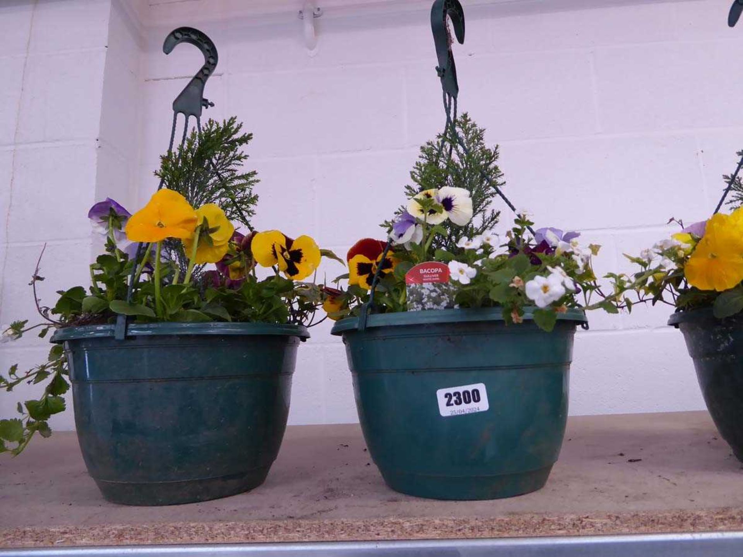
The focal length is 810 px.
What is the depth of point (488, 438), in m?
0.788
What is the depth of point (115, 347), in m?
0.823
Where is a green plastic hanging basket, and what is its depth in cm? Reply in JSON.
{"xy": [181, 405], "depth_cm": 82.3}
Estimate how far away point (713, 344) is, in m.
0.849
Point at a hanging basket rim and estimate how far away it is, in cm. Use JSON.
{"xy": [179, 331], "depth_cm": 81.6}
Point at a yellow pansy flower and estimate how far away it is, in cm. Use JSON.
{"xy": [162, 218], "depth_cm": 82.5}
